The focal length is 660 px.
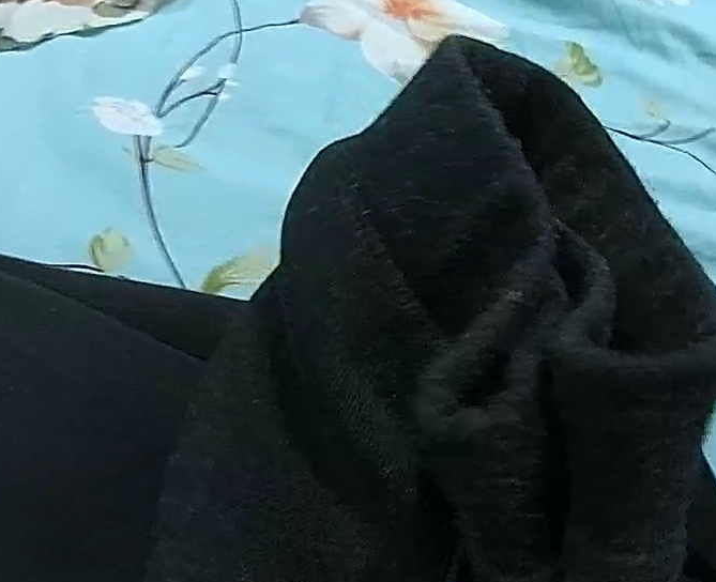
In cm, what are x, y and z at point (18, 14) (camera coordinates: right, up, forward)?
(-18.8, 14.4, 29.4)

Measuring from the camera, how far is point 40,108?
265mm

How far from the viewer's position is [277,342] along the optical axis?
0.415ft

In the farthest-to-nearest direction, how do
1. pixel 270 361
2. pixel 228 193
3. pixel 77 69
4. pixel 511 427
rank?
pixel 77 69 > pixel 228 193 > pixel 270 361 > pixel 511 427

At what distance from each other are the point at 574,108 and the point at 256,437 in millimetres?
83

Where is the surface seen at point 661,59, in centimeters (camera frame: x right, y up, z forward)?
(16.5, 13.7, 33.1)

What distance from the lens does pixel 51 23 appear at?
0.294m

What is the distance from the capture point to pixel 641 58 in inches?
12.93

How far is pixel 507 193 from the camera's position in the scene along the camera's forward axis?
0.313 feet

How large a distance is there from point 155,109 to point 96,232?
6.9cm

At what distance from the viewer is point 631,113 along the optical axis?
305 millimetres

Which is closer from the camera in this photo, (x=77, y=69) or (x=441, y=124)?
(x=441, y=124)

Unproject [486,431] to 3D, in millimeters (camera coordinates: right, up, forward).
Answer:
(17, -19, 86)

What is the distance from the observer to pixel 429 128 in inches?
4.04

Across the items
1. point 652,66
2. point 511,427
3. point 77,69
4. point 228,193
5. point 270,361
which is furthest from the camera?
point 652,66

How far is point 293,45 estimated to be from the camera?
0.314 metres

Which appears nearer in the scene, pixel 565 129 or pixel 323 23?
pixel 565 129

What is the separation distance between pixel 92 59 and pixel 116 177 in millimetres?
81

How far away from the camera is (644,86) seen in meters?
0.315

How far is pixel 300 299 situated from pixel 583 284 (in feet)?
0.167

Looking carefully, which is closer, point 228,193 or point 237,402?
point 237,402

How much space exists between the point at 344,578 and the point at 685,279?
7.8cm

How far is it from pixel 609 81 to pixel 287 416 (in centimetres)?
27.4
